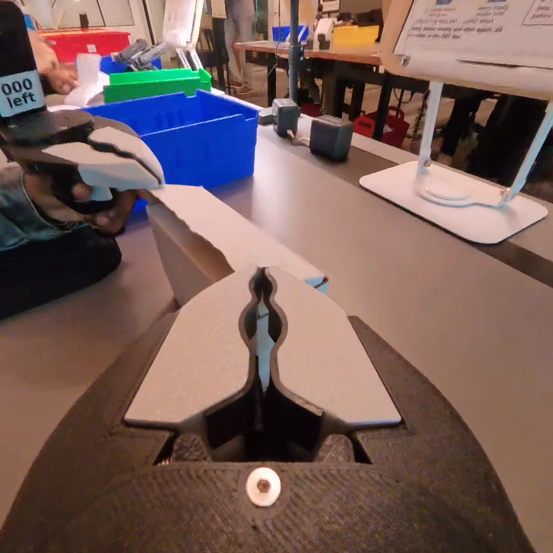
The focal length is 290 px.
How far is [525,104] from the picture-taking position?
5.207ft

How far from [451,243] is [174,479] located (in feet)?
1.34

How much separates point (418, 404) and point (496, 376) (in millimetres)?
227

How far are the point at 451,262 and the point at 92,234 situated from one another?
435mm

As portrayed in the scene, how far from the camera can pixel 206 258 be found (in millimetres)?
182

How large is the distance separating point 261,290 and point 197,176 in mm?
390

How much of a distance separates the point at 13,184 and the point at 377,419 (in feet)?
1.22

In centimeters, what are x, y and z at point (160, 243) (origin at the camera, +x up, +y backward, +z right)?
(2.7, -23.9, -9.8)

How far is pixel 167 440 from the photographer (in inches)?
2.28

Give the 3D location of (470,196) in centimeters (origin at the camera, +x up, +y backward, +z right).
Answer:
(11.8, -44.9, 28.5)

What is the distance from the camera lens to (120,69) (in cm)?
111.9

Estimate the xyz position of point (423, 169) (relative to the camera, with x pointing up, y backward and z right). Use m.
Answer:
(0.180, -0.510, 0.246)

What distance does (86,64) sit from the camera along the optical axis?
2.803ft

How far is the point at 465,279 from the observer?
0.33m

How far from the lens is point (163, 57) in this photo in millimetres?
4326

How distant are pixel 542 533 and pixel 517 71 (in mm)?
393

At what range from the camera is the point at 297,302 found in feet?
0.33

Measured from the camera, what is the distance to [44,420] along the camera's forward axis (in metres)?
0.20
